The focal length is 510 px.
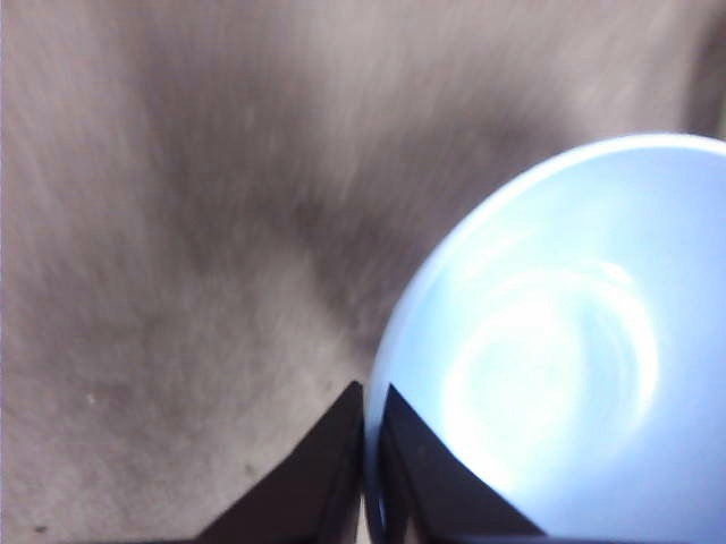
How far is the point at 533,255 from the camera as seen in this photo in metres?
0.15

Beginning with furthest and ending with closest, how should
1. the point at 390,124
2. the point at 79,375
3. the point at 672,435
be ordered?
the point at 390,124 > the point at 79,375 > the point at 672,435

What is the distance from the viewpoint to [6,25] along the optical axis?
19.8 cm

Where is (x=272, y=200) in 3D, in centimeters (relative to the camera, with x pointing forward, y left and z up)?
(20.9, 4.0, 3.0)

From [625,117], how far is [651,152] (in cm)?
14.0

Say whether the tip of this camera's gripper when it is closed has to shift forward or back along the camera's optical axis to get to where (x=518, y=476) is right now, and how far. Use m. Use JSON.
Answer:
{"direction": "forward", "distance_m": 0.036}

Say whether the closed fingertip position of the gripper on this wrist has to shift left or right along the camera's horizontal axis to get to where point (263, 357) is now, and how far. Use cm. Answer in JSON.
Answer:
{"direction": "left", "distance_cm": 4.3}

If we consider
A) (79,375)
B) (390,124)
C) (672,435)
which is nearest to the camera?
(672,435)

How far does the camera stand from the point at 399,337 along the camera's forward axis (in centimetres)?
11.6

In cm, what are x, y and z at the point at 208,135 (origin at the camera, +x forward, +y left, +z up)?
(20.7, 6.5, 5.5)

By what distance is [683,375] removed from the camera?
0.516ft

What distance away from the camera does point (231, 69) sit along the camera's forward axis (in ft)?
0.69

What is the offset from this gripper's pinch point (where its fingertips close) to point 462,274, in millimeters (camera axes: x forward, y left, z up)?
(28, -26, 29)

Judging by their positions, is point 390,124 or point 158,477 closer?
point 158,477

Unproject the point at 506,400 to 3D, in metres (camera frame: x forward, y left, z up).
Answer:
(0.160, -0.042, -0.040)

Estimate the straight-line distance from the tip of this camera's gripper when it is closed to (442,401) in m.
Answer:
0.04

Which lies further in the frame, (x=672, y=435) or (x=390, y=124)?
(x=390, y=124)

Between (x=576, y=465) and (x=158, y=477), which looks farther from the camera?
(x=158, y=477)

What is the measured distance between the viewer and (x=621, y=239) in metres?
0.15

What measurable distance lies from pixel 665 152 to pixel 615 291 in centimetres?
5.3

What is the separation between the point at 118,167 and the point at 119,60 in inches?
1.69

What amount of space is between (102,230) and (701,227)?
200mm

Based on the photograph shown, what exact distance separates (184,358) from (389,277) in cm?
8.6

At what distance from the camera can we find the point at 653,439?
0.520 ft

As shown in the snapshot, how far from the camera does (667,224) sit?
141 millimetres

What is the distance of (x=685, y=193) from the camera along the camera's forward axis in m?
0.13

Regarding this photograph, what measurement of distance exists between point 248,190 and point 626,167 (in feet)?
0.46
